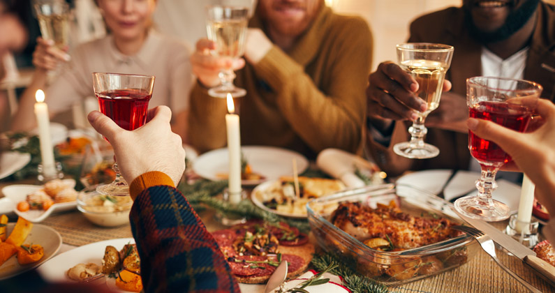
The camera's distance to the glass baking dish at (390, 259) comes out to 28.0 inches.
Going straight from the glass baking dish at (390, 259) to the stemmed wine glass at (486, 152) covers 6.9 inches.
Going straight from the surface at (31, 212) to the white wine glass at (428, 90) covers 25.4 inches.
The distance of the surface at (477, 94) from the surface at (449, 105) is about 14.9 inches.
